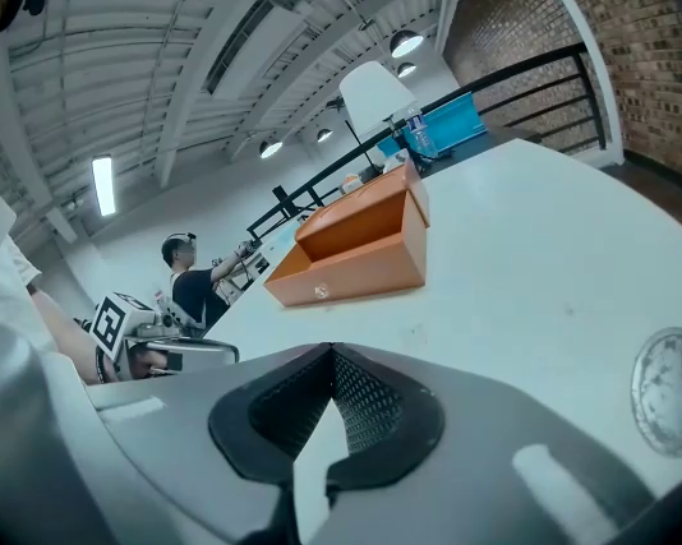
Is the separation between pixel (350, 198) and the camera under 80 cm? Yes
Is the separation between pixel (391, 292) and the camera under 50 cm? Yes
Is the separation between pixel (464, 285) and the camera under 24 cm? Yes
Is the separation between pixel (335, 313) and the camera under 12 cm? No
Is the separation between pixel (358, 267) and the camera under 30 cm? Yes
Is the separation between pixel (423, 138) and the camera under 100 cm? Yes
